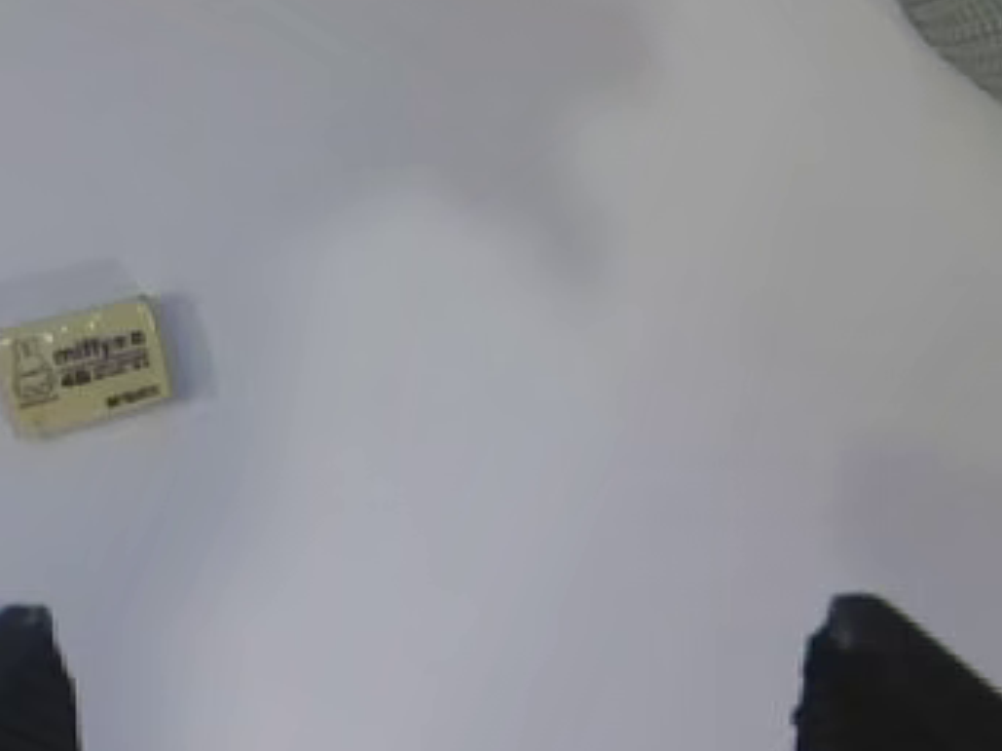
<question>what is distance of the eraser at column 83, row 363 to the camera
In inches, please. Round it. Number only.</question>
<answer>11</answer>
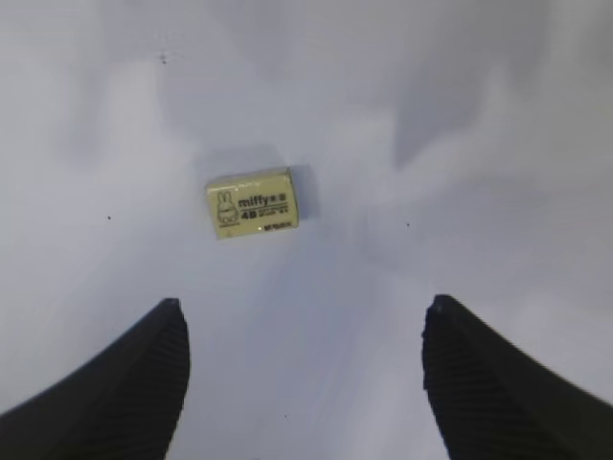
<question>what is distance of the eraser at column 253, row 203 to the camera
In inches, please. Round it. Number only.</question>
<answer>7</answer>
